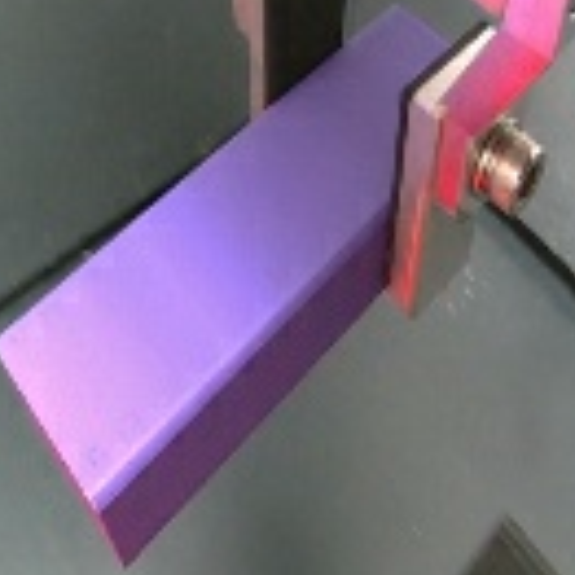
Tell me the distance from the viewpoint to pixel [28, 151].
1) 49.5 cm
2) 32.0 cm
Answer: 2
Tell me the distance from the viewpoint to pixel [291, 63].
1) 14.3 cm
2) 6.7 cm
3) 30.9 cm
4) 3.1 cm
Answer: 1
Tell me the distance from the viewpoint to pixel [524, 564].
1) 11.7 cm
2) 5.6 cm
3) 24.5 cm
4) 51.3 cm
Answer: 3
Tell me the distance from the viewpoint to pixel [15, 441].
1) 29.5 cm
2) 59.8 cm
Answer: 1
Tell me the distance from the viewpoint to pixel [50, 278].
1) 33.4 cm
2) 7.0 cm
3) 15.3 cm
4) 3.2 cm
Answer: 1
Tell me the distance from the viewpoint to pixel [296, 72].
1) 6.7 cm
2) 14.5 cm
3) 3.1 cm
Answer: 2
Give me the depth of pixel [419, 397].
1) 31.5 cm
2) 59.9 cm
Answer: 1
